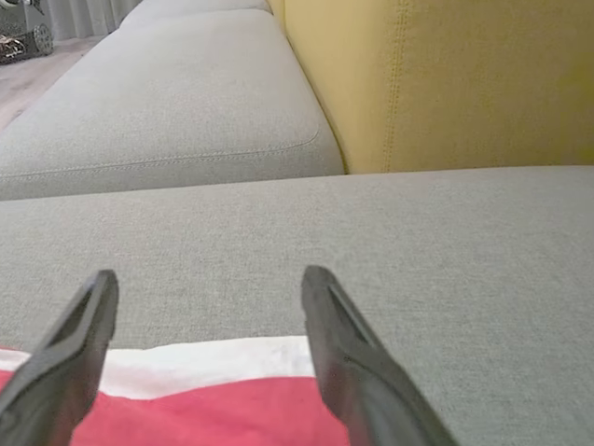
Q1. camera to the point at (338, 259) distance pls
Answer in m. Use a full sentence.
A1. Looking through the camera, the point at (338, 259) is about 0.332 m away.

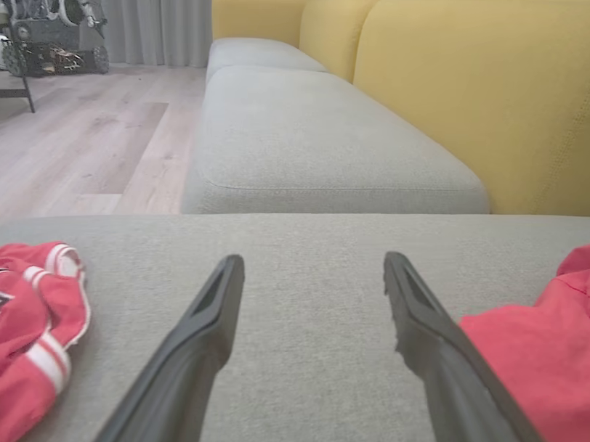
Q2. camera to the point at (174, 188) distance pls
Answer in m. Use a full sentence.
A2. Looking through the camera, the point at (174, 188) is about 1.272 m away.

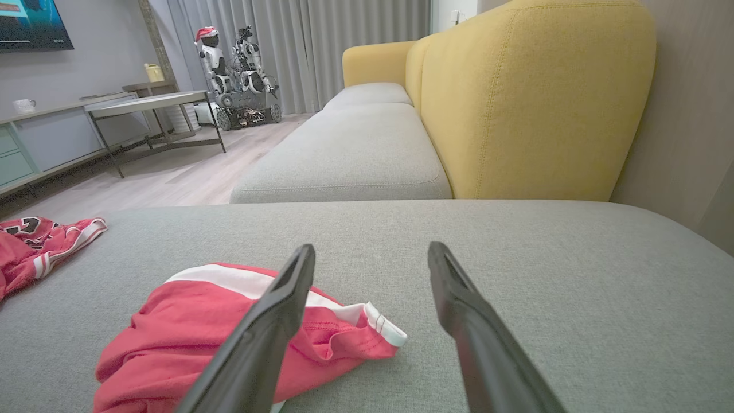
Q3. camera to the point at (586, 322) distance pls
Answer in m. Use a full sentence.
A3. Looking through the camera, the point at (586, 322) is about 0.247 m away.

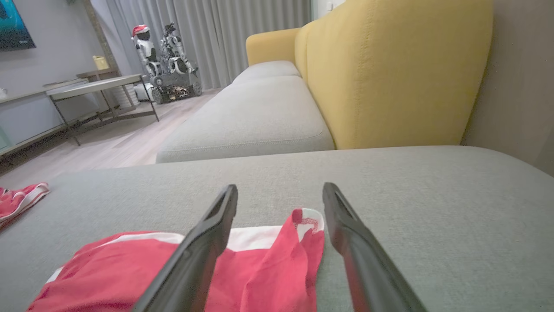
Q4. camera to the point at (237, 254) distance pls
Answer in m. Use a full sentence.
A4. Looking through the camera, the point at (237, 254) is about 0.232 m away.

